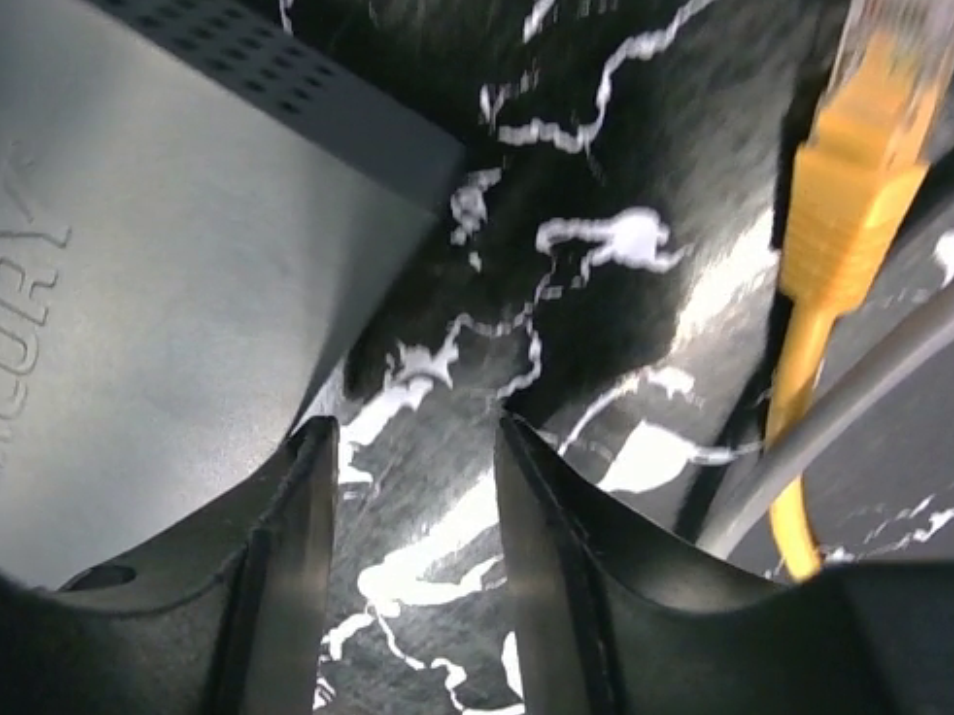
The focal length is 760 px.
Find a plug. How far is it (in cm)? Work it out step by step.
Position in the image: (867, 133)
Opposite edges: (817, 112), (923, 150)
Size in the image = √((923 − 817)² + (150 − 112)²) = 113 px
Actual size ≈ 1.3 cm
Depth = focal length × actual size ÷ size in the image = 760 × 1.3 ÷ 113 = 8.7 cm
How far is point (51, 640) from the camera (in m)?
0.043
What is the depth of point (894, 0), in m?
0.091
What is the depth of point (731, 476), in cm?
14.5
